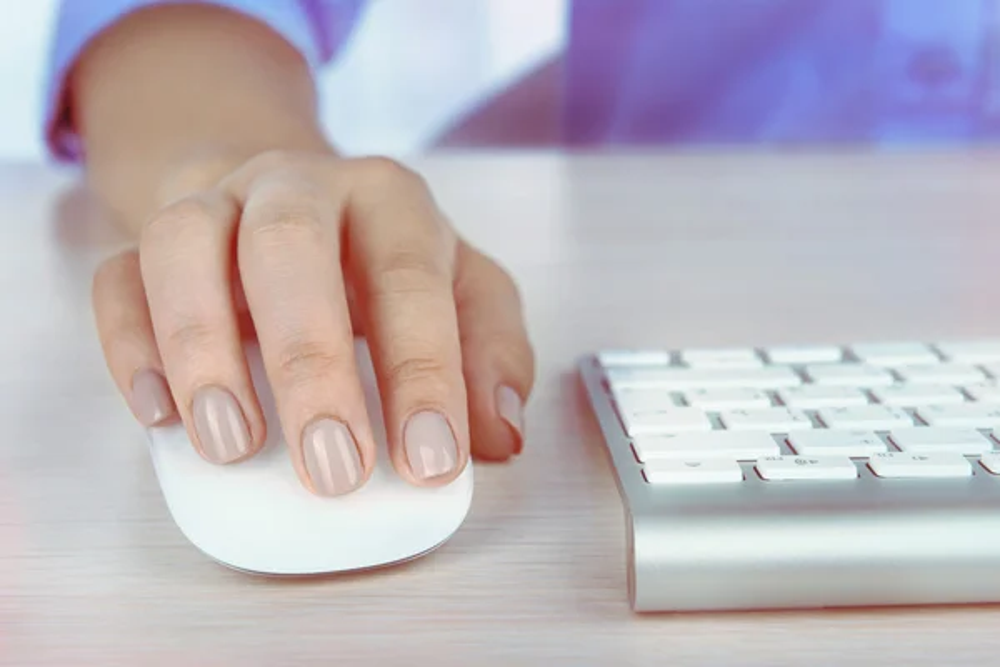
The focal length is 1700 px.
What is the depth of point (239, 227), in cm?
33.4
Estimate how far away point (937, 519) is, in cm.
28.3
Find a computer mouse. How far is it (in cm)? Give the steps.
Location: (295, 516)
Opposite edges: (159, 482), (462, 519)
Size in pixels = sqrt((462 - 159)^2 + (519 - 482)^2) = 305 px
Real size ≈ 5.2 cm
Distance from the camera = focal length * real size / size in pixels = 1700 * 5.2 / 305 = 29.0 cm
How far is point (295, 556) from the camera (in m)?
0.285
